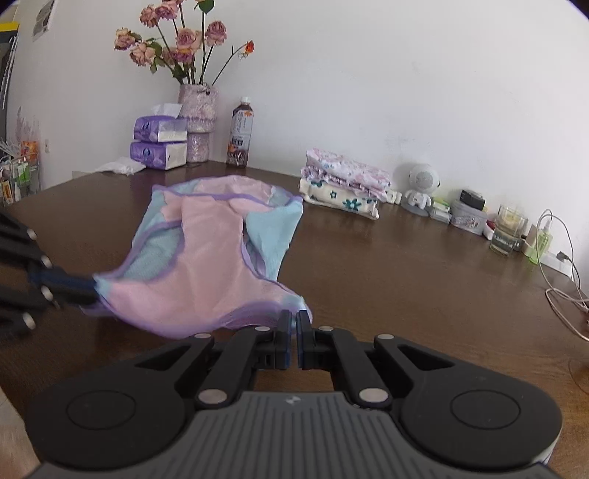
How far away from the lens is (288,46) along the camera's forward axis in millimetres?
648

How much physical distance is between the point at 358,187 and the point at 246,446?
0.530m

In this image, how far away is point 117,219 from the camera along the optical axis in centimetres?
36.5

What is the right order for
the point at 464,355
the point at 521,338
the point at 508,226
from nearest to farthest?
1. the point at 464,355
2. the point at 521,338
3. the point at 508,226

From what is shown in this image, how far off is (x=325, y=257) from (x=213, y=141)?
63.4cm

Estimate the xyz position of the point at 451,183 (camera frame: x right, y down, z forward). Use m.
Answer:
(0.450, -0.189, 0.680)

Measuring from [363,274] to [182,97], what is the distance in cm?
70.5

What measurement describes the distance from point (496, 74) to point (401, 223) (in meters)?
0.561

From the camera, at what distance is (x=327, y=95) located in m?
0.685

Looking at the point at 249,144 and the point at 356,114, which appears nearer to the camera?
the point at 356,114

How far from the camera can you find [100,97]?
2.911 feet

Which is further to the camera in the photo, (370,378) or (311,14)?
(311,14)

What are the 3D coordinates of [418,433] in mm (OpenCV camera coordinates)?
(25, 37, 42)

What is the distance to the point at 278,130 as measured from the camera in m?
0.765

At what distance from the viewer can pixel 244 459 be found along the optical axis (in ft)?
0.123

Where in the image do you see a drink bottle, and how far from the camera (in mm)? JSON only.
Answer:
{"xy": [239, 135], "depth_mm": 730}

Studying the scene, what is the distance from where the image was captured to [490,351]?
0.236 meters

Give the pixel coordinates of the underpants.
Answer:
[206,258]

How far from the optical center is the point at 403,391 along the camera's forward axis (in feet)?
0.202
